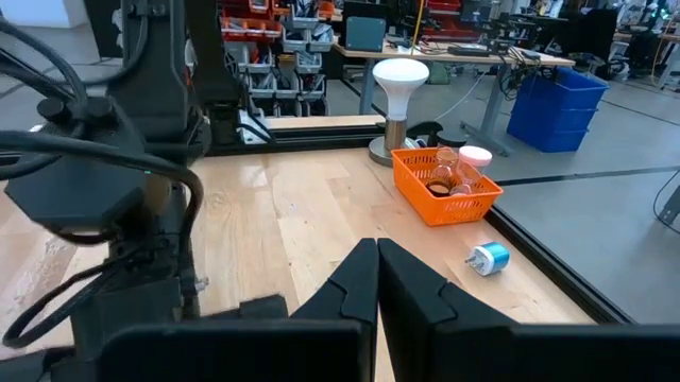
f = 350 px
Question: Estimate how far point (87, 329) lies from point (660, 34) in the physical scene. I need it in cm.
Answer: around 698.2 centimeters

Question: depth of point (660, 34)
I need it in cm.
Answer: around 485.2 centimeters

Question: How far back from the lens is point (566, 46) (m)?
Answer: around 4.417 meters

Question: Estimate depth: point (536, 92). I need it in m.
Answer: around 2.907 meters

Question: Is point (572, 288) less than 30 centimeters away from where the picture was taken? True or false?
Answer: false

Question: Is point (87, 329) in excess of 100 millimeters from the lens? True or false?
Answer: true

